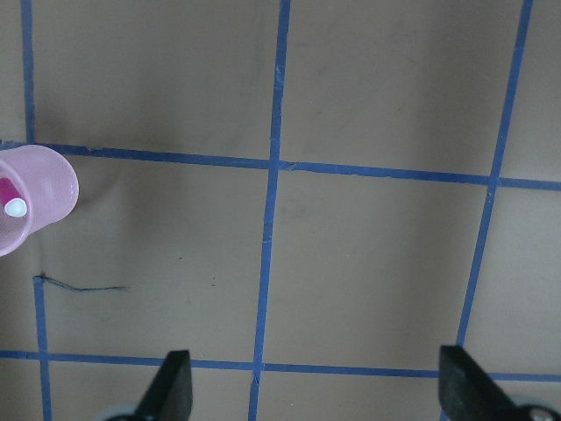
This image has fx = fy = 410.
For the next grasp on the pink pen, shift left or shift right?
Easy: left.
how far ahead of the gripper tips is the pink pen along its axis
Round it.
It's 0.15 meters.
